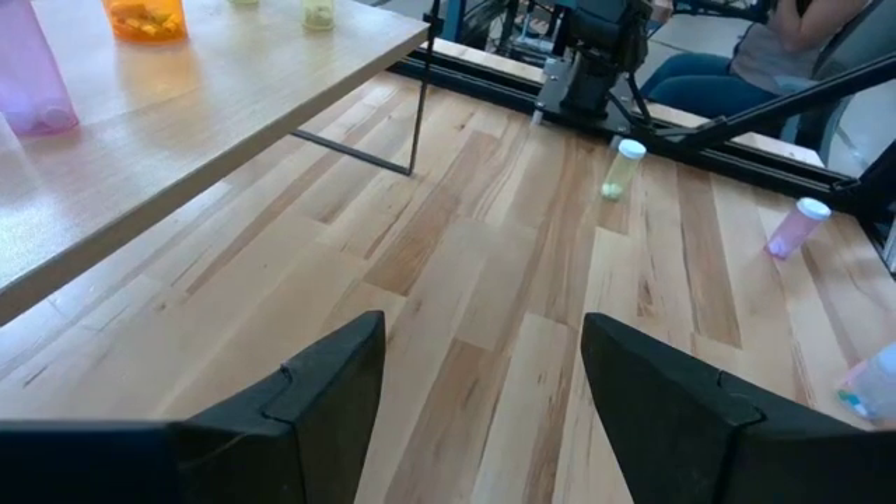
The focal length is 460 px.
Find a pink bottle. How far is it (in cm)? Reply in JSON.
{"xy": [809, 214], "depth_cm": 43.4}
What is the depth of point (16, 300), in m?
0.135
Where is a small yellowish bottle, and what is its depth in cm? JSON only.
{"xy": [633, 151], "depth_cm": 46.5}
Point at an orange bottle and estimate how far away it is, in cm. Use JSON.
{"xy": [147, 21], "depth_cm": 25.8}
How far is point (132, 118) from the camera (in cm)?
20.5
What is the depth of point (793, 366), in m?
0.364
